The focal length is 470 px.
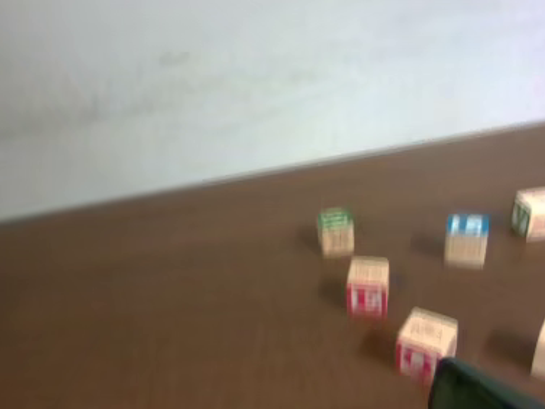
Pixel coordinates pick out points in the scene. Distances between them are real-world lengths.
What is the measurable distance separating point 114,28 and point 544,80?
0.53 m

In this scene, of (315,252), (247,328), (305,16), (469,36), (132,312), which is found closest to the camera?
(247,328)

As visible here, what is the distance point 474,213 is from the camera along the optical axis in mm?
501

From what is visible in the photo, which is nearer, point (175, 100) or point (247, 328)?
point (247, 328)

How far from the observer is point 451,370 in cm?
9.3

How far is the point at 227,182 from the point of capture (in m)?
0.63

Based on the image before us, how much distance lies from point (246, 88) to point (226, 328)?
0.32 m

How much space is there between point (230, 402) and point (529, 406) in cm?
27.7

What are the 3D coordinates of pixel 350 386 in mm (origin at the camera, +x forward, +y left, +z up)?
(328, -52, -125)

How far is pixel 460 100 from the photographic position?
64.0 centimetres

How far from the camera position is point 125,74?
1.839 feet

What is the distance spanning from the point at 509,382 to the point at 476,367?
2.0cm

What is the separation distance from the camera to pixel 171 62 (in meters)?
0.56

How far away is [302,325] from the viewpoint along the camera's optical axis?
15.15 inches

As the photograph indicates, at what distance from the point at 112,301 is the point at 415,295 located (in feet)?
0.90

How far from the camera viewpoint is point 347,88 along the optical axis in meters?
0.61

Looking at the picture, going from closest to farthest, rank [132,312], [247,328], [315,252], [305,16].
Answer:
[247,328] → [132,312] → [315,252] → [305,16]

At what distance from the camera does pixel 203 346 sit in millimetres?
375

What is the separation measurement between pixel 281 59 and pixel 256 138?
4.04 inches

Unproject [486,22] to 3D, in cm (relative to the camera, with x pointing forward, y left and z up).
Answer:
(59.6, -24.7, 21.3)

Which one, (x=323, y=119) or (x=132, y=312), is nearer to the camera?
(x=132, y=312)

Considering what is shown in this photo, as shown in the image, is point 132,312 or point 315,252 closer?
point 132,312

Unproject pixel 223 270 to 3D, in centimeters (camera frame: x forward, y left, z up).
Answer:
(46.3, 5.0, -6.6)
